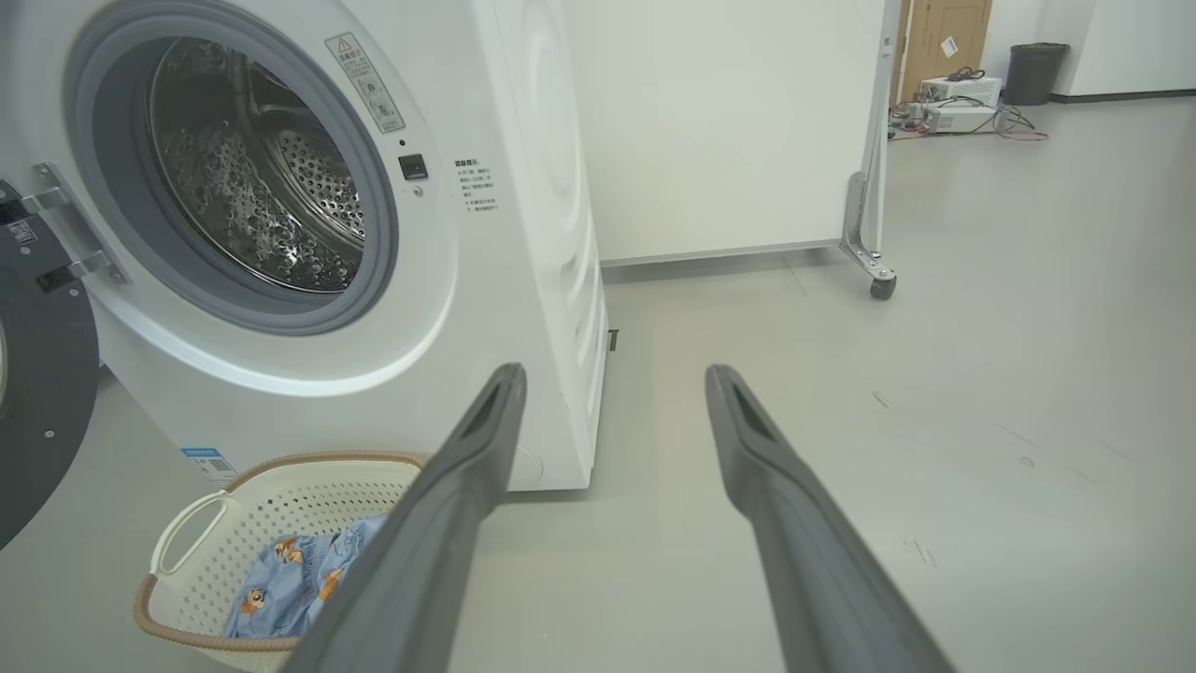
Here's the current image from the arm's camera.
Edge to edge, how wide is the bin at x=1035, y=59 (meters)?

0.211 m

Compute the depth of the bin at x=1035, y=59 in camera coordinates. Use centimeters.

202.5 cm

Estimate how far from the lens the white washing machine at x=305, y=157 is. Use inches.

27.8 in

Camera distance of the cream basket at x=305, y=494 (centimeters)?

60.1 cm

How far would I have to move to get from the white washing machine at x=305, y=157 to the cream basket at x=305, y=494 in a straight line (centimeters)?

51.4 cm

